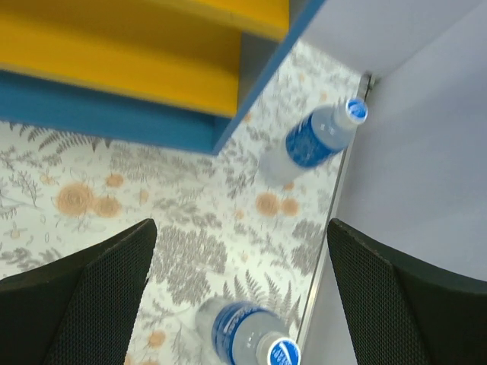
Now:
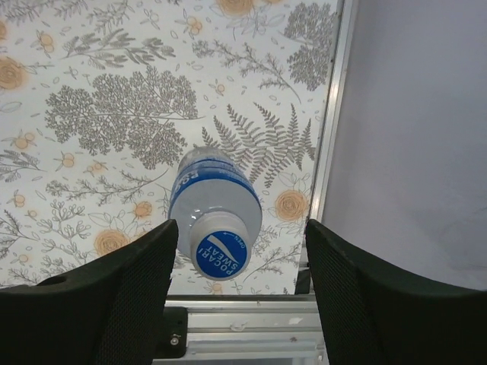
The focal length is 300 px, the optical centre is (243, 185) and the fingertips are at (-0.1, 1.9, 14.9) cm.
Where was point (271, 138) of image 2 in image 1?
[271, 302]
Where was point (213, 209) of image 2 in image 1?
[269, 331]
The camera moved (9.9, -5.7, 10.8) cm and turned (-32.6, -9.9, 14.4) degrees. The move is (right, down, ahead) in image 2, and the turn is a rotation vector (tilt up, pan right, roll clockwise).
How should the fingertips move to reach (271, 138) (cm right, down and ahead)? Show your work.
In image 1: (271, 302)
Lens distortion: small
With the camera's turn undone = (271, 302) rotated by (32.6, 9.9, -14.4) degrees = (330, 110)
Disparity in x = 330 - 271 = 59 px
Pixels from centre = 330 - 243 = 87 px
Depth = (focal length · move right - pixels from centre · move ahead) / disparity = (300 · 9.9 - 87 · 10.8) / 59 = (2970 - 939.6) / 59 = 2030.4 / 59 = 34.4 cm
Right of the camera = (x - centre x) · depth / focal length = (271 - 243) · 34.4 / 300 = 3.2 cm
Down from the camera = (y - centre y) · depth / focal length = (138 - 185) · 34.4 / 300 = -5.4 cm
Offset = (right, down, depth) - fingertips = (3.2, -5.4, 34.4) - (-0.1, 1.9, 14.9) = (3.3, -7.3, 19.5) cm
Between the fingers? no
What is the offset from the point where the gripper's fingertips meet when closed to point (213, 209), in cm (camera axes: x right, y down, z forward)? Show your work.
In image 1: (269, 331)
Lens distortion: small
With the camera's turn undone = (269, 331) rotated by (32.6, 9.9, -14.4) degrees = (331, 136)
Disparity in x = 331 - 213 = 118 px
Pixels from centre = 331 - 243 = 88 px
Depth = (focal length · move right - pixels from centre · move ahead) / disparity = (300 · 9.9 - 88 · 10.8) / 118 = (2970 - 950.4) / 118 = 2019.6 / 118 = 17.1 cm
Right of the camera = (x - centre x) · depth / focal length = (213 - 243) · 17.1 / 300 = -1.7 cm
Down from the camera = (y - centre y) · depth / focal length = (209 - 185) · 17.1 / 300 = 1.4 cm
Offset = (right, down, depth) - fingertips = (-1.7, 1.4, 17.1) - (-0.1, 1.9, 14.9) = (-1.6, -0.5, 2.2) cm
Between the fingers? no
